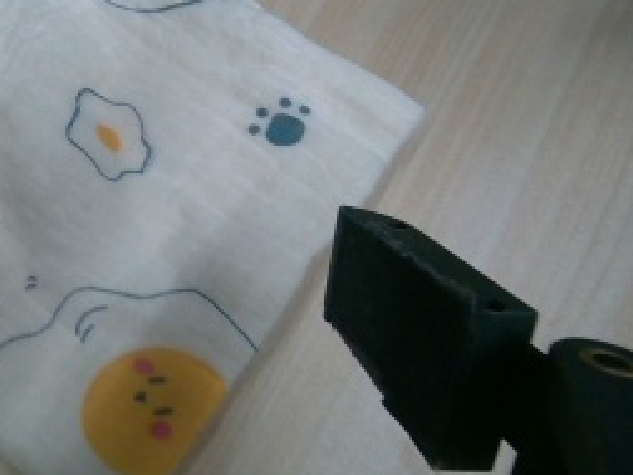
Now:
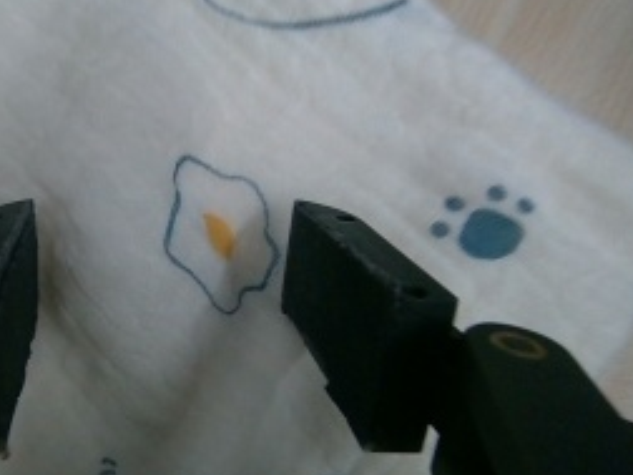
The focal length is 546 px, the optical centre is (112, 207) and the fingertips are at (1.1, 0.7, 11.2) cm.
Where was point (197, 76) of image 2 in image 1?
[96, 43]
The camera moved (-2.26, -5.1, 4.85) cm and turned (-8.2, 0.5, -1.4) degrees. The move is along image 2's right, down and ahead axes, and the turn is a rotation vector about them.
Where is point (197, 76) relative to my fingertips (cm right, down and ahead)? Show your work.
Same point in image 1: (96, 43)
Lens distortion: small
Without the rotation = (96, 43) rotated by (8.2, -0.5, 1.4) degrees = (95, -47)
Shift in y = -47 - 76 = -123 px
Pixels from centre = -47 - 207 = -254 px
Depth = (focal length * move down - pixels from centre * move ahead) / shift = (546 * (-5.1) - (-254) * 4.85) / (-123) = (-2784.6 - (-1231.9)) / (-123) = -1552.7 / (-123) = 12.6 cm
Right of the camera = (x - centre x) * depth / focal length = (197 - 112) * 12.6 / 546 = 2.0 cm
Down from the camera = (y - centre y) * depth / focal length = (76 - 207) * 12.6 / 546 = -3.0 cm
From the fingertips = (right, down, depth) - fingertips = (2.0, -3.0, 12.6) - (1.1, 0.7, 11.2) = (0.9, -3.7, 1.4) cm
Would closing now pinch that exact spot? no
